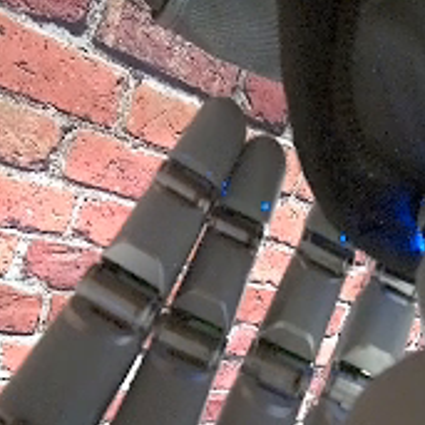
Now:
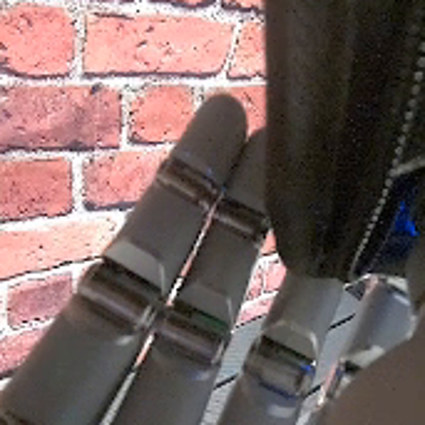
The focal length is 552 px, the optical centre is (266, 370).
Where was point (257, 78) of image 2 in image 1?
[268, 284]
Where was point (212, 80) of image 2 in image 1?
hidden
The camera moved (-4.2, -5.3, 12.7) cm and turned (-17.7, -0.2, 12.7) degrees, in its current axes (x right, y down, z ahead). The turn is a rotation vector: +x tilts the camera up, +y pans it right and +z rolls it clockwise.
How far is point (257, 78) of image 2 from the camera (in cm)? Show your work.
In image 1: (268, 284)
Lens distortion: small, but non-square pixels can throw off triangulation
Depth ≈ 70.0 cm
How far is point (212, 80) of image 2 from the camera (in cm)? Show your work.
In image 1: hidden, so can't triangulate
Depth ≈ 66.0 cm
